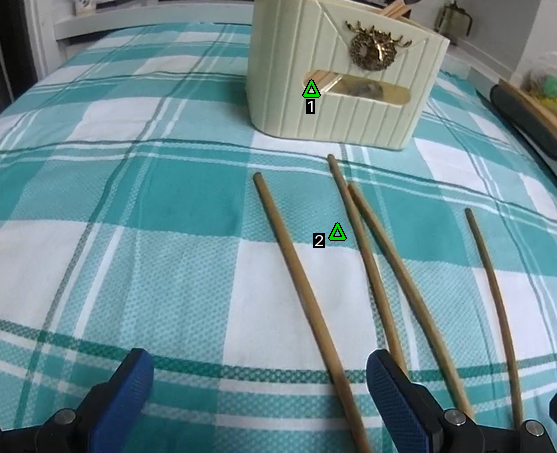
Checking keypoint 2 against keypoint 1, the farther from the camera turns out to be keypoint 1.
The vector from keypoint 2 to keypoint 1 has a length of 117 mm.
